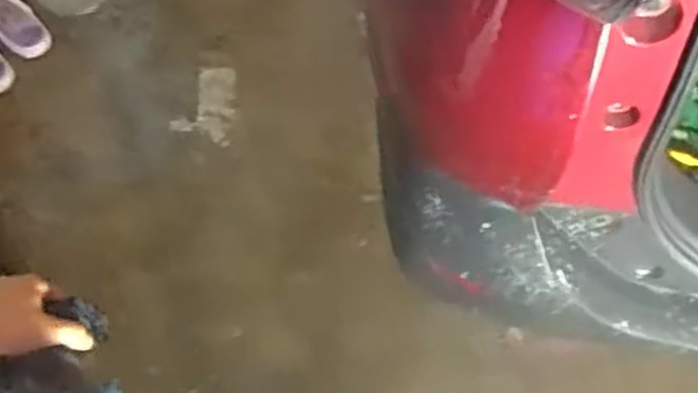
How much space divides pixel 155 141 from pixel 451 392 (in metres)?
0.777

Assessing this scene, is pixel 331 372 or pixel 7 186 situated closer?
pixel 331 372

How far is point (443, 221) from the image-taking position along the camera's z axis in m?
0.865

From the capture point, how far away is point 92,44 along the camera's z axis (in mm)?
1757

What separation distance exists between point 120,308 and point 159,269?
118 mm

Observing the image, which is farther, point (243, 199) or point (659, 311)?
point (243, 199)

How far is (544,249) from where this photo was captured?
832 millimetres

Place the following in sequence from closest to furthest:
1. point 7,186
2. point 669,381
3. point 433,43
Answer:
point 433,43 < point 669,381 < point 7,186

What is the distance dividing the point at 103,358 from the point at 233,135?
50.0cm

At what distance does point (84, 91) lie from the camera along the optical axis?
5.651 feet

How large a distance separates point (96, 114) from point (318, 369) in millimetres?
696

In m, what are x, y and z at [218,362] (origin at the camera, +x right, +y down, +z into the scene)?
(-0.241, 0.309, 1.531)

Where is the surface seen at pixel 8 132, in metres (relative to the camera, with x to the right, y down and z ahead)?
(-0.685, -0.128, 1.700)

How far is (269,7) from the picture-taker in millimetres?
1847

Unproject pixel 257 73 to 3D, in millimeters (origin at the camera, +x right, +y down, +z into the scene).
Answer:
(-197, -267, 1794)

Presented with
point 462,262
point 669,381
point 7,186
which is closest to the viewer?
point 462,262

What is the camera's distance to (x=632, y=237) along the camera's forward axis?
85.8 cm

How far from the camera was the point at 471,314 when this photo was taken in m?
1.515

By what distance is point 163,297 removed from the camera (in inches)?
63.28

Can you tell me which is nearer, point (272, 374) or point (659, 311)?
point (659, 311)

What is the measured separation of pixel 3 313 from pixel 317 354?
85.0cm

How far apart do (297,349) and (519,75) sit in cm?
86.6

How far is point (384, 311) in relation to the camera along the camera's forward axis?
5.074ft
